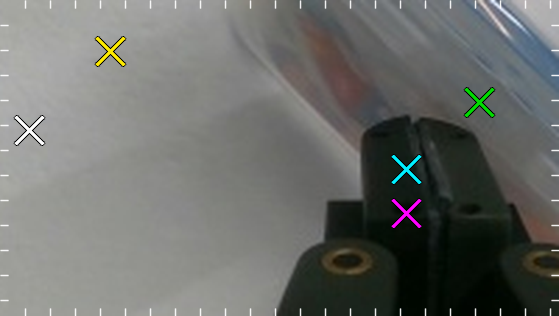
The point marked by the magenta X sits 0.088 meters from the camera.
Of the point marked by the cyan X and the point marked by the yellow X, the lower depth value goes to the point marked by the cyan X.
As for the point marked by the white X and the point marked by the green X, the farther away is the point marked by the white X.
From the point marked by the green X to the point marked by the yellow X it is 0.088 meters.
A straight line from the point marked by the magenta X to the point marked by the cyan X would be 0.011 meters long.
